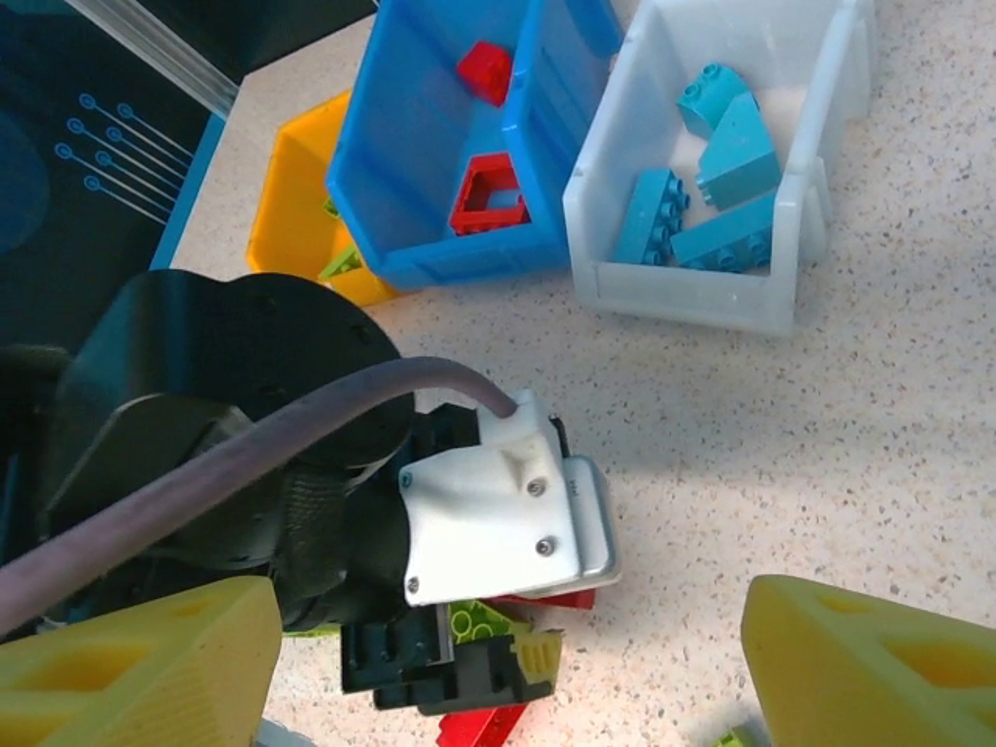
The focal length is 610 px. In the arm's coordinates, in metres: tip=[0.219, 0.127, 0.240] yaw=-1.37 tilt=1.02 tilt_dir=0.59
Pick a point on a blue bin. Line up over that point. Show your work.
Blue bin: at (416, 125)
Going straight down, the gripper lands at: (780, 645)
Gap right in the picture: about -0.181 m
Gap up in the picture: about 0.368 m
Picture right, in the arm's axes = (cos(yaw), sin(yaw)) = (cos(-1.37), sin(-1.37)) = (0.199, -0.980)
Picture up, in the arm's axes = (-sin(yaw), cos(yaw)) = (0.980, 0.199)
Move = gap right * picture right + gap up * picture up = -0.181 * (0.199, -0.980) + 0.368 * (0.980, 0.199) = (0.325, 0.251) m
New position = tip + move = (0.219, 0.127) + (0.325, 0.251) = (0.544, 0.378) m
Length of the move = sqrt(0.325^2 + 0.251^2) = 0.411 m
Lined up to begin with (within 0.02 m)? 0.411 >= 0.02, so no
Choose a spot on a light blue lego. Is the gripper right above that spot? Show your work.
Light blue lego: at (738, 164)
Going straight down, the gripper lands at: (780, 645)
Gap right in the picture: about 0.030 m, ignoring height (the point only appears left of the landing spot because of the viewpoint)
Gap up in the picture: about 0.239 m
Picture right, in the arm's axes = (cos(yaw), sin(yaw)) = (cos(-1.37), sin(-1.37)) = (0.199, -0.980)
Picture up, in the arm's axes = (-sin(yaw), cos(yaw)) = (0.980, 0.199)
Move = gap right * picture right + gap up * picture up = 0.030 * (0.199, -0.980) + 0.239 * (0.980, 0.199) = (0.240, 0.018) m
New position = tip + move = (0.219, 0.127) + (0.240, 0.018) = (0.459, 0.145) m
Length of the move = sqrt(0.240^2 + 0.018^2) = 0.241 m
Lined up (within 0.02 m)? 0.241 >= 0.02, so no
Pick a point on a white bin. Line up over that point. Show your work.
White bin: at (803, 53)
Going straight down, the gripper lands at: (780, 645)
Gap right in the picture: about 0.076 m
Gap up in the picture: about 0.302 m
Picture right, in the arm's axes = (cos(yaw), sin(yaw)) = (cos(-1.37), sin(-1.37)) = (0.199, -0.980)
Picture up, in the arm's axes = (-sin(yaw), cos(yaw)) = (0.980, 0.199)
Move = gap right * picture right + gap up * picture up = 0.076 * (0.199, -0.980) + 0.302 * (0.980, 0.199) = (0.311, -0.014) m
New position = tip + move = (0.219, 0.127) + (0.311, -0.014) = (0.530, 0.113) m
Length of the move = sqrt(0.311^2 + (-0.014)^2) = 0.311 m
Lined up to begin with (within 0.02 m)? 0.311 >= 0.02, so no
